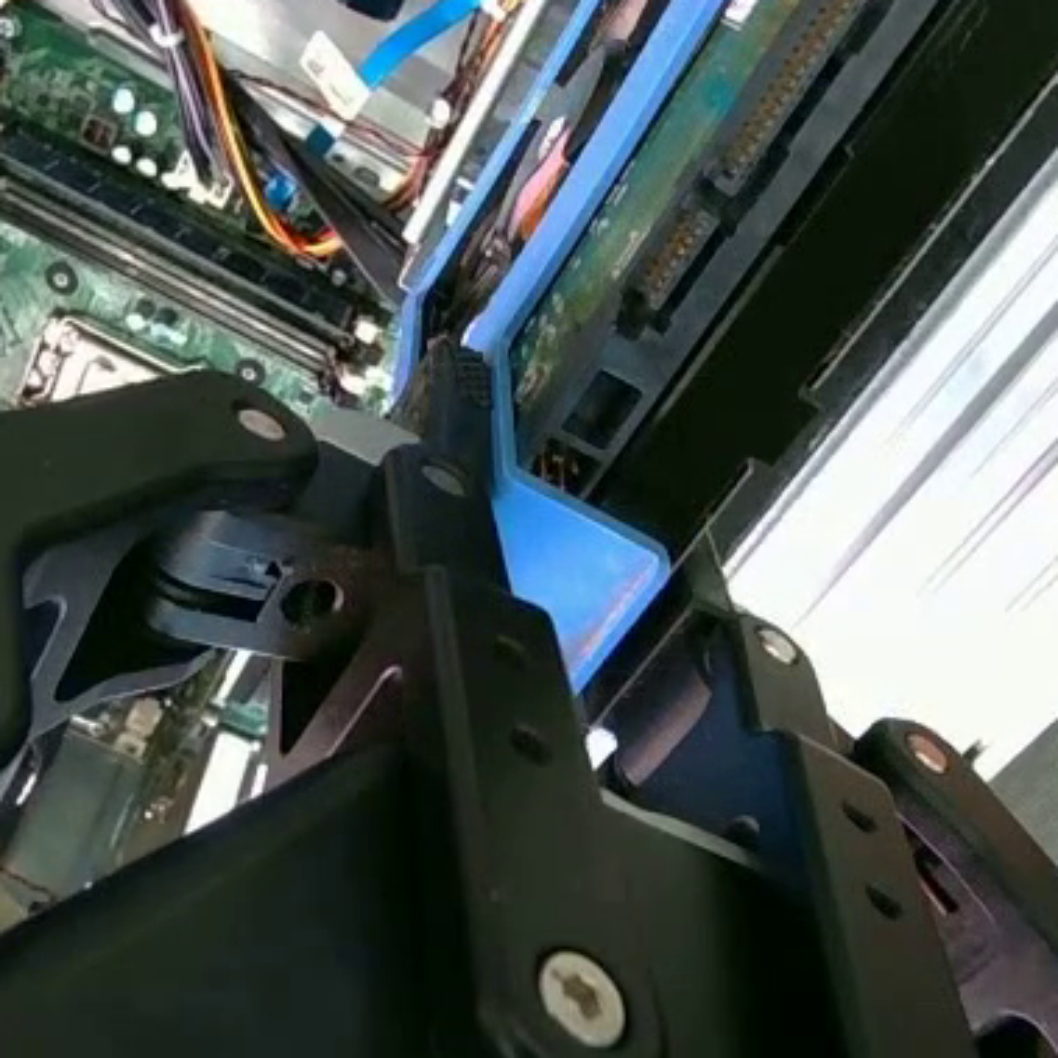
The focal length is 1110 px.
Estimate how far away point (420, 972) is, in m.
0.070
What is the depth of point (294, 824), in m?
0.076
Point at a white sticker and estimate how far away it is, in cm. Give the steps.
Location: (336, 76)
Edges: (311, 42), (359, 111)
Apparent span = sqrt((359 - 311)**2 + (111 - 42)**2) = 84 px
Actual span ~ 2.6 cm
Depth = focal length * actual span / apparent span = 1110 * 2.6 / 84 = 34.4 cm
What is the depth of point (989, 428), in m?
0.439
